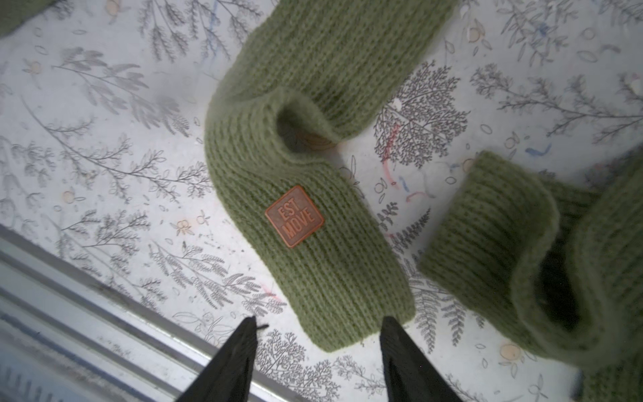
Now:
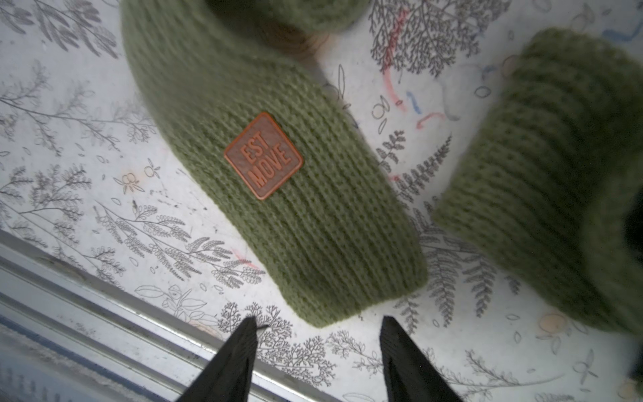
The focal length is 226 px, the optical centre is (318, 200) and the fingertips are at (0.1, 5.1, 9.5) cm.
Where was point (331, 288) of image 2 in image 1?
[340, 319]
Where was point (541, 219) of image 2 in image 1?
[492, 273]
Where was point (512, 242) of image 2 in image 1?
[472, 289]
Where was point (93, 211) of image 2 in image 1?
[148, 248]
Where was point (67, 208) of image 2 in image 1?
[125, 245]
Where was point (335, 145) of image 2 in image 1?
[348, 211]
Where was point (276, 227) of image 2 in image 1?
[299, 269]
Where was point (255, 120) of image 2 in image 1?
[291, 190]
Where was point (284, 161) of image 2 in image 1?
[310, 220]
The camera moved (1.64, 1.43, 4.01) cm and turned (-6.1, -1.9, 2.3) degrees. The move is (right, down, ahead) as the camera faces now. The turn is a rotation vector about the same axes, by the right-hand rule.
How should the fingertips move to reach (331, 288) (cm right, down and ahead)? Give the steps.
Same point in image 1: (340, 319)
Lens distortion: small
Without the rotation = (340, 319) rotated by (6.1, 1.9, -2.3) degrees = (350, 289)
Disparity in x = 350 - 331 = 19 px
Pixels from centre = 350 - 318 = 32 px
Depth = (focal length × move right - pixels from centre × move ahead) / disparity = (226 × 1.64 - 32 × 4.01) / 19 = (370.64 - 128.32) / 19 = 242.32 / 19 = 12.8 cm
Right of the camera ≈ 0.8 cm
Down from the camera ≈ 4.6 cm
From the fingertips = (right, down, depth) - fingertips = (0.8, 4.6, 12.8) - (0.1, 5.1, 9.5) = (0.7, -0.5, 3.3) cm
Between the fingers? no
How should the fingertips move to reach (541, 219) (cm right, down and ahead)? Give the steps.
Same point in image 1: (492, 273)
Lens distortion: small
Without the rotation = (492, 273) rotated by (6.1, 1.9, -2.3) degrees = (502, 242)
Disparity in x = 502 - 541 = -39 px
Pixels from centre = 502 - 318 = 184 px
Depth = (focal length × move right - pixels from centre × move ahead) / disparity = (226 × 1.64 - 184 × 4.01) / (-39) = (370.64 - 737.84) / (-39) = -367.2 / (-39) = 9.4 cm
Right of the camera = (x - centre x) × depth / focal length = (541 - 318) × 9.4 / 226 = 9.3 cm
Down from the camera = (y - centre y) × depth / focal length = (219 - 200) × 9.4 / 226 = 0.8 cm
From the fingertips = (right, down, depth) - fingertips = (9.3, 0.8, 9.4) - (0.1, 5.1, 9.5) = (9.2, -4.3, -0.1) cm
Between the fingers? no
